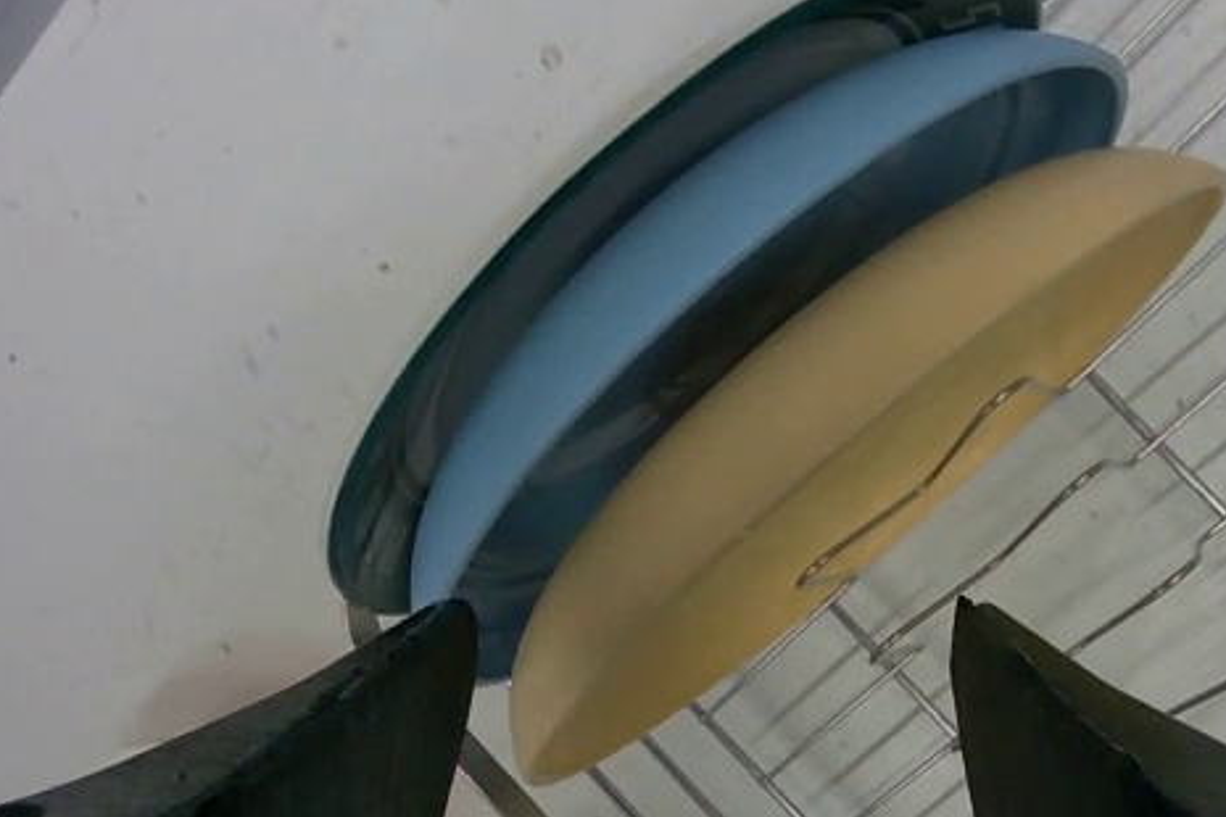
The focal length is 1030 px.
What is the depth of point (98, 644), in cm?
44.1
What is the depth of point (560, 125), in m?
0.356
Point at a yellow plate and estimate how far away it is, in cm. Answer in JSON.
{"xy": [1016, 283], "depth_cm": 15.4}
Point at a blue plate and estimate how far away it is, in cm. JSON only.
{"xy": [823, 183], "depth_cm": 15.3}
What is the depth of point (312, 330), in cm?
39.2
